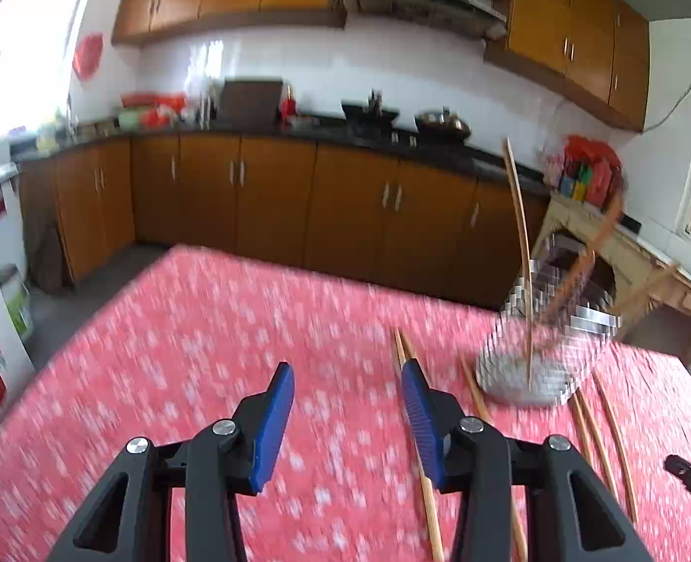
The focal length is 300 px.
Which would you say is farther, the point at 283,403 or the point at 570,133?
the point at 570,133

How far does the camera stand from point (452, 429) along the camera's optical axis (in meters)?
0.073

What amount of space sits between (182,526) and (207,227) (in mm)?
1600

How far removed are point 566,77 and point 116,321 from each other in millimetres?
2025

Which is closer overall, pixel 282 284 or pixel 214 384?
pixel 214 384

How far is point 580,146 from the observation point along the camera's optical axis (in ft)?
4.546

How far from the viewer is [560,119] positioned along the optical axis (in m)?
1.449

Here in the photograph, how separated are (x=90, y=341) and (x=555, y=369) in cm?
49.8

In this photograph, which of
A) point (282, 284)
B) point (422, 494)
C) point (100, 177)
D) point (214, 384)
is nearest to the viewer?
point (422, 494)

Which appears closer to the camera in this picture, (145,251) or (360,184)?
(360,184)

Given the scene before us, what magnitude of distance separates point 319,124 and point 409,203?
0.805m

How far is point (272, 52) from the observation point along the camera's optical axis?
4.910 ft

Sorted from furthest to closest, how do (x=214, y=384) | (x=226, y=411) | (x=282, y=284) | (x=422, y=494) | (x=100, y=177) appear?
(x=100, y=177), (x=282, y=284), (x=214, y=384), (x=226, y=411), (x=422, y=494)

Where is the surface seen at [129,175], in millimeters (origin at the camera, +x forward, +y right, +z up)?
(1382, -1276, 638)

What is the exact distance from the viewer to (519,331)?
0.257m

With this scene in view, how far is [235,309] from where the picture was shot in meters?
0.341

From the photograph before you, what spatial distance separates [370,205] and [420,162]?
308 mm

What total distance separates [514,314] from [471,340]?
113 millimetres

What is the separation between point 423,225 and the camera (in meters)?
1.397

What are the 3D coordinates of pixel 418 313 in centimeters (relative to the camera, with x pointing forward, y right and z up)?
(39.9, 9.9, -4.4)

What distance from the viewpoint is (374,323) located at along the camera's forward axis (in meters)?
0.367

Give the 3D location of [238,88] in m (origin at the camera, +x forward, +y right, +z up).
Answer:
(1.574, -0.687, 1.236)

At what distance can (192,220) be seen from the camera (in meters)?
1.508
